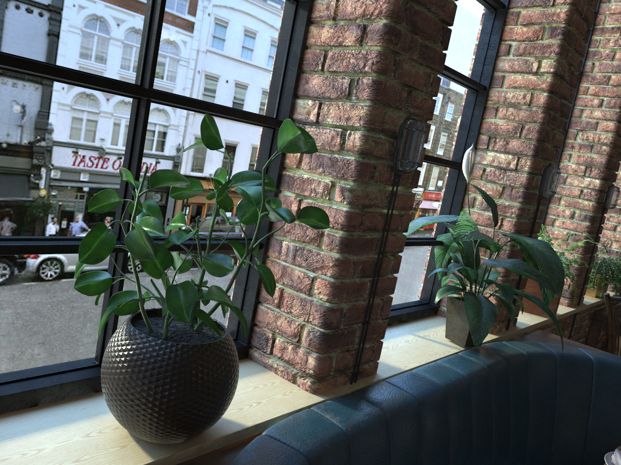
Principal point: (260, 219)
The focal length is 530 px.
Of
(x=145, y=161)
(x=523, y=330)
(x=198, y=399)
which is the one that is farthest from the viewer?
(x=523, y=330)

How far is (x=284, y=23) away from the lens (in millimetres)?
1422

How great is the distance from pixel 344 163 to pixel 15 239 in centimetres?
77

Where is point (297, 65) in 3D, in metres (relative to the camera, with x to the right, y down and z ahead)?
(0.10, -0.41, 1.43)

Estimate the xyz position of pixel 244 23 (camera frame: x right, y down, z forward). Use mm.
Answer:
(-39, -486, 1326)

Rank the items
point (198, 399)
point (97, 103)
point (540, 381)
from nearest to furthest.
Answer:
1. point (198, 399)
2. point (97, 103)
3. point (540, 381)

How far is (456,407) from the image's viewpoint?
5.36 ft

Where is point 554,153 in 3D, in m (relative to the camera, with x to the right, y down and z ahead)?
(1.28, -0.28, 2.32)

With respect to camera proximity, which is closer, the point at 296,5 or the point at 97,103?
the point at 97,103

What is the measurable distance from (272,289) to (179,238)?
0.69 feet

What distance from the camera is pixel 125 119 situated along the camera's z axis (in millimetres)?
1155

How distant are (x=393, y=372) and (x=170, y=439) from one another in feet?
2.78

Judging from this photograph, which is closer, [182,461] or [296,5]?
[182,461]

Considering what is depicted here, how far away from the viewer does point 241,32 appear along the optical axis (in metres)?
1.32

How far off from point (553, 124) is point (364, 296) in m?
1.37

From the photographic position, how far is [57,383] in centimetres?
113

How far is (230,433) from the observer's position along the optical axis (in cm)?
113

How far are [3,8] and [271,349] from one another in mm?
1040

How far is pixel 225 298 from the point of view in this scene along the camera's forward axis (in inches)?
38.0

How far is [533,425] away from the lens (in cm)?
207

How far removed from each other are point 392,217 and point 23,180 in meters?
0.93

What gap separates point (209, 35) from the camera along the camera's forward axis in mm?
1260
